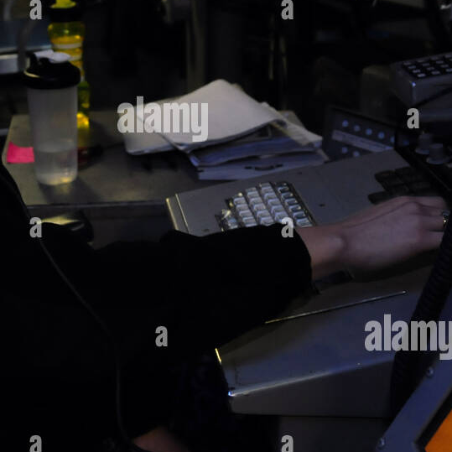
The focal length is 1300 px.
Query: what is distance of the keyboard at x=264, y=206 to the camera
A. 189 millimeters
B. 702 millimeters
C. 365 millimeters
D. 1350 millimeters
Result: D
